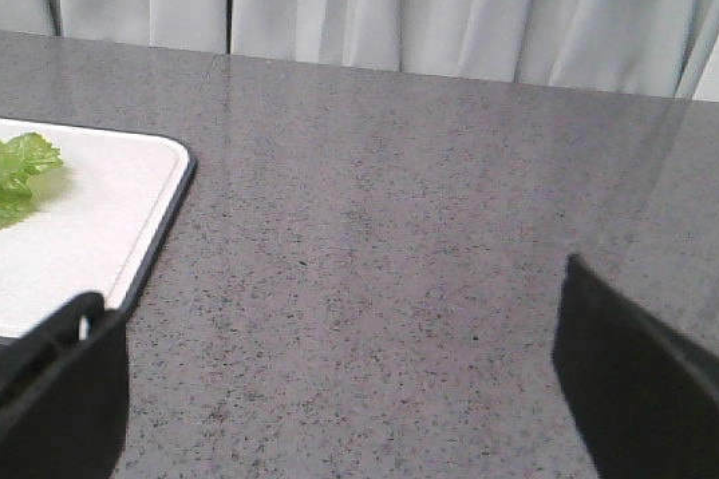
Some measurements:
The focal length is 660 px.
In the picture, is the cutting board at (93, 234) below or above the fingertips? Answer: Above
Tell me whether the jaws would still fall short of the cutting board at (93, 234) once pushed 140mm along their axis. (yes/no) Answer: Yes
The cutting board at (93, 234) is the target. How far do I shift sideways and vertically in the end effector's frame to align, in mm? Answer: left by 167 / down by 143
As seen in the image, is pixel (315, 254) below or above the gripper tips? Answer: Above
